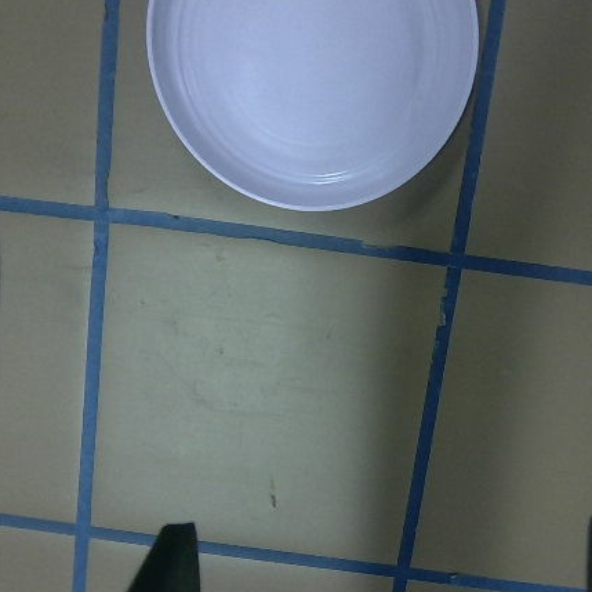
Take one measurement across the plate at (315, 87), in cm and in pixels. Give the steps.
Real size: about 19.3 cm
Edges: (156, 90), (469, 90)
Size in pixels = 469 - 156 = 313 px
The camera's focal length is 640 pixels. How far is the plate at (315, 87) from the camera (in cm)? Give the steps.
Distance = focal length * real size / size in pixels = 640 * 19.3 / 313 = 39.5 cm
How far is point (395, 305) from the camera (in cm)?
44.5
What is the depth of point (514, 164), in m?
0.425
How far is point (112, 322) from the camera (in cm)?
44.9
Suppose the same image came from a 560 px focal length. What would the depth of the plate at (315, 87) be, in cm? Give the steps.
Distance = focal length * real size / size in pixels = 560 * 19.3 / 313 = 34.5 cm
